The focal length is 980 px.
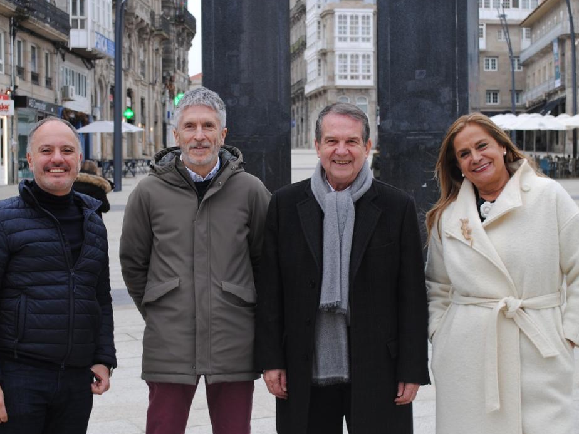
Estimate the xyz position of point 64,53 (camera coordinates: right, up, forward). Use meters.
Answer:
(-10.03, 7.29, 43.16)

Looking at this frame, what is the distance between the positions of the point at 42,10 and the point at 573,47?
21.6m

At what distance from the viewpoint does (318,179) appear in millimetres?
3813

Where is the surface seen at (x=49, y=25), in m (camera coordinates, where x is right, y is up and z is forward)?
(-9.58, 7.62, 38.61)

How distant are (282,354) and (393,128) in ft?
14.0

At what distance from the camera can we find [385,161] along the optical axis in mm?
8002

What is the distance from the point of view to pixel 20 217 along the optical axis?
137 inches

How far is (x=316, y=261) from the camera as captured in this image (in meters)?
3.73

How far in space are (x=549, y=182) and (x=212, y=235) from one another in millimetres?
1339

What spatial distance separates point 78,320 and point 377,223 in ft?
3.87

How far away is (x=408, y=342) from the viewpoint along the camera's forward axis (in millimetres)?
3706

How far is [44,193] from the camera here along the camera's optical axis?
140 inches

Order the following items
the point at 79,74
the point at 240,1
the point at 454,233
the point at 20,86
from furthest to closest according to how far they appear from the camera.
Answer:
the point at 79,74 → the point at 20,86 → the point at 240,1 → the point at 454,233

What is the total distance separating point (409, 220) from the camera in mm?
3777

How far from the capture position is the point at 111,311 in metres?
3.81

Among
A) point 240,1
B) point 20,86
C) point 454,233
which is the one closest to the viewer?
point 454,233

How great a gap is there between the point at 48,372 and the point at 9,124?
112 feet

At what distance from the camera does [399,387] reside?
376 centimetres

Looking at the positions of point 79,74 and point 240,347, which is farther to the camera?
point 79,74

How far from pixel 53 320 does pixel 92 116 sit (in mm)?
47019

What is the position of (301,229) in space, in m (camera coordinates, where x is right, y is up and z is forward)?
(0.05, -0.05, 3.77)

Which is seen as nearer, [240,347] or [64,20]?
[240,347]

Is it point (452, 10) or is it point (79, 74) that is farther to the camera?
point (79, 74)
